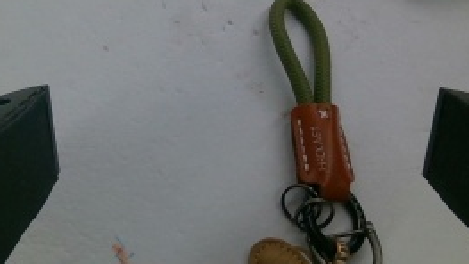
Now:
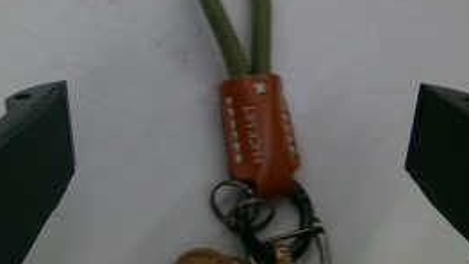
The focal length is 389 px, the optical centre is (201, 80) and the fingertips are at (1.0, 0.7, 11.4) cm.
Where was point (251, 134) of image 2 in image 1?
[317, 148]
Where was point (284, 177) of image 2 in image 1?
[342, 187]
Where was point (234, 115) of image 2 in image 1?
[303, 133]
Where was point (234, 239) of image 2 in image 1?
[300, 234]
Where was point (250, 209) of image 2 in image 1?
[315, 207]
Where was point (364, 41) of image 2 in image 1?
[404, 89]
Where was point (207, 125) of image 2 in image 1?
[278, 143]
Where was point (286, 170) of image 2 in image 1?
[343, 181]
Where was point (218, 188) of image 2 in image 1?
[287, 191]
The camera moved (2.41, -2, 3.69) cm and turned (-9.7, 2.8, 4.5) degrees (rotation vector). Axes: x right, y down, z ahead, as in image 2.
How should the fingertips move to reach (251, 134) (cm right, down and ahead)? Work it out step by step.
In image 1: (317, 148)
Lens distortion: small
Corrected for the turn = (317, 148) rotated by (9.7, -2.8, -4.5) degrees = (297, 73)
Shift in y = 73 − 134 = -61 px
Pixels from centre = 73 − 80 = -7 px
Depth = (focal length × move down − pixels from centre × move ahead) ÷ shift = (389 × (-2) − (-7) × 3.69) ÷ (-61) = (-778 − (-25.83)) ÷ (-61) = -752.17 ÷ (-61) = 12.3 cm
Right of the camera = (x − centre x) × depth ÷ focal length = (251 − 201) × 12.3 ÷ 389 = 1.6 cm
Down from the camera = (y − centre y) × depth ÷ focal length = (134 − 80) × 12.3 ÷ 389 = 1.7 cm
From the fingertips = (right, down, depth) − fingertips = (1.6, 1.7, 12.3) − (1.0, 0.7, 11.4) = (0.6, 1.0, 0.9) cm
Between the fingers? maybe
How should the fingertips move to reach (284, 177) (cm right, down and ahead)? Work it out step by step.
In image 1: (342, 187)
Lens distortion: small
Corrected for the turn = (342, 187) rotated by (9.7, -2.8, -4.5) degrees = (322, 108)
Shift in y = 108 − 177 = -69 px
Pixels from centre = 108 − 80 = 28 px
Depth = (focal length × move down − pixels from centre × move ahead) ÷ shift = (389 × (-2) − 28 × 3.69) ÷ (-69) = (-778 − 103.32) ÷ (-69) = -881.32 ÷ (-69) = 12.8 cm
Right of the camera = (x − centre x) × depth ÷ focal length = (284 − 201) × 12.8 ÷ 389 = 2.7 cm
Down from the camera = (y − centre y) × depth ÷ focal length = (177 − 80) × 12.8 ÷ 389 = 3.2 cm
From the fingertips = (right, down, depth) − fingertips = (2.7, 3.2, 12.8) − (1.0, 0.7, 11.4) = (1.7, 2.5, 1.4) cm
Between the fingers? no
